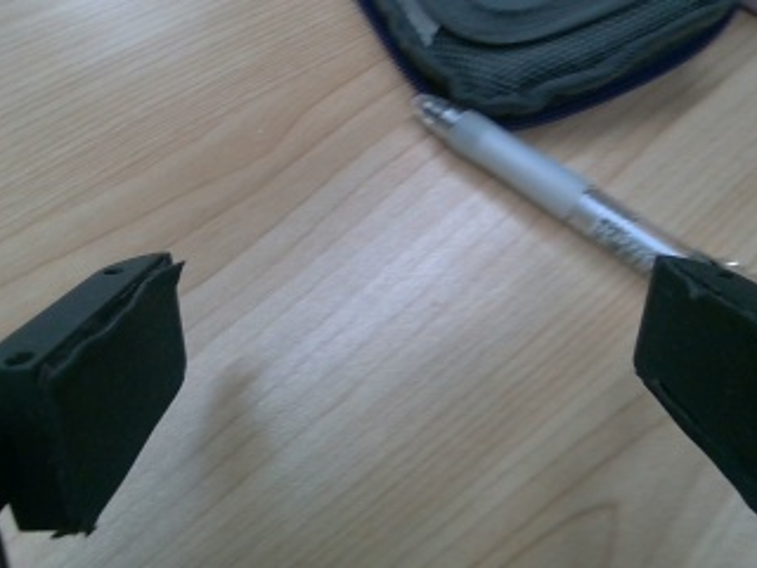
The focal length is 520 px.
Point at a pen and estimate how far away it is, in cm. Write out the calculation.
Position in the image: (538, 178)
Edges: (538, 207), (563, 167)
Apparent size = √((563 − 538)² + (207 − 167)²) = 47 px
Actual size ≈ 1.2 cm
Distance = focal length × actual size / apparent size = 520 × 1.2 / 47 = 13.3 cm
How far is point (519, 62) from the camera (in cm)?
14.3
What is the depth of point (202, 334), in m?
0.124
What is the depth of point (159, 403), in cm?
8.8
